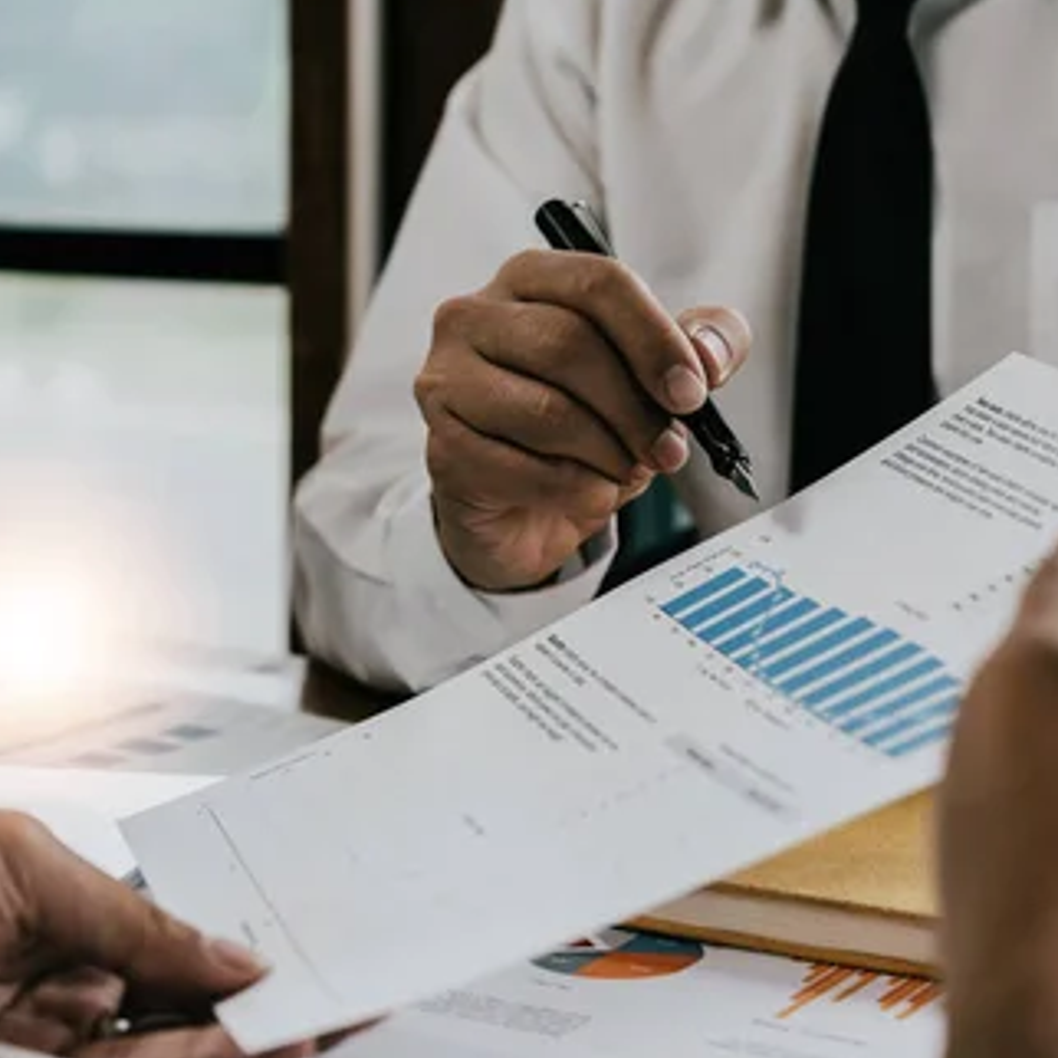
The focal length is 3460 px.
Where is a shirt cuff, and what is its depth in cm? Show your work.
Position in the image: (474, 606)
Endpoints: (405, 583), (596, 596)
Apparent size = √((596 − 405)² + (596 − 583)²) = 191 px
Physical size ≈ 6.5 cm
Depth = focal length × physical size ÷ apparent size = 3460 × 6.5 ÷ 191 = 117.7 cm
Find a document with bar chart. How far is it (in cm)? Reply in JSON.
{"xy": [737, 694], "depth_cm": 80.0}
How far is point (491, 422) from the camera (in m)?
1.031
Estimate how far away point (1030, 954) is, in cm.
63.2
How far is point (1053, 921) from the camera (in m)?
0.630
